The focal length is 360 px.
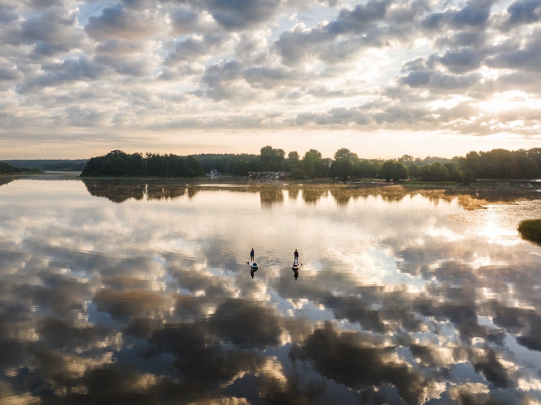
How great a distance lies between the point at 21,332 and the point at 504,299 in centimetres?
3045

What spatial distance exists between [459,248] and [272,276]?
23750 millimetres

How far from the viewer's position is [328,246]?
40677 mm

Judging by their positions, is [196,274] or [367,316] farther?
[196,274]

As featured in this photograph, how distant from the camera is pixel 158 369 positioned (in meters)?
16.7

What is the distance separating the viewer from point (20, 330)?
66.7 ft

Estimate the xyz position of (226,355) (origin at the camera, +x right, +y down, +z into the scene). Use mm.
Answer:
(-2172, 7483, 17800)

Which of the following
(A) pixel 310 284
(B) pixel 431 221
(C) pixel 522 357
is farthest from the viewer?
(B) pixel 431 221

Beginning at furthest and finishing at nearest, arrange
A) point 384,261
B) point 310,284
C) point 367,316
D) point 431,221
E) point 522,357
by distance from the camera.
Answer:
point 431,221, point 384,261, point 310,284, point 367,316, point 522,357

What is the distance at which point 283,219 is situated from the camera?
196 ft

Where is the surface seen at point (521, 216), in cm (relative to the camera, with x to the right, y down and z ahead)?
(4543, 259, 6548)

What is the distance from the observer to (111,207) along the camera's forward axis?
7513 centimetres

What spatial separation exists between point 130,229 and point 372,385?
1684 inches

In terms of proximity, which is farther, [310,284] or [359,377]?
[310,284]

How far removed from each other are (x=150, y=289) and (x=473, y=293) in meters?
23.6

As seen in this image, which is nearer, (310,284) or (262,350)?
(262,350)

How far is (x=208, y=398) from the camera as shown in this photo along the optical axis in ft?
48.6

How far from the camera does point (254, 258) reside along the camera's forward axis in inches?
1377

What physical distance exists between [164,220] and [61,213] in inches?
909

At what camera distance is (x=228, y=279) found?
1145 inches

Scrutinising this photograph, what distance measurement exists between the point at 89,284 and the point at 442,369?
24.3 meters

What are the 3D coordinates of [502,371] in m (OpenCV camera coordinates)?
(10.74, 7.84, 16.72)

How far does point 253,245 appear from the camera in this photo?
133ft
